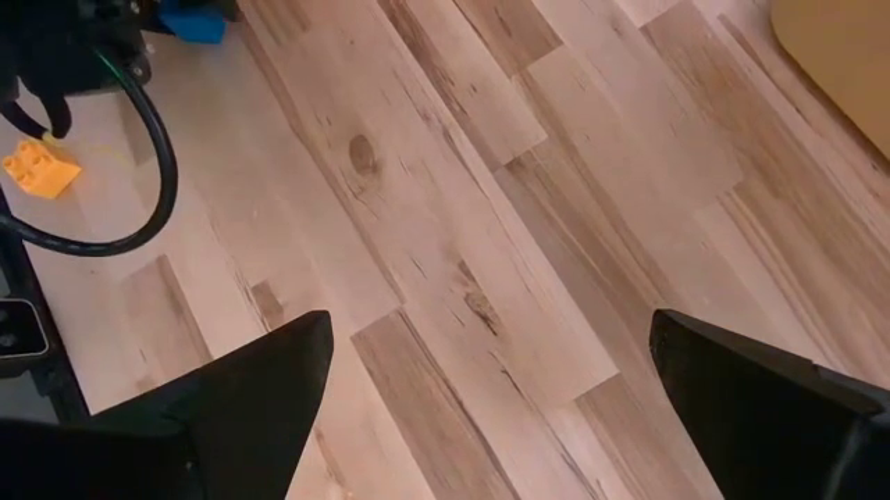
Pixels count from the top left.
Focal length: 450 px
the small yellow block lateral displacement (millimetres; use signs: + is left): 304
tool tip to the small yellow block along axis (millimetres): 222
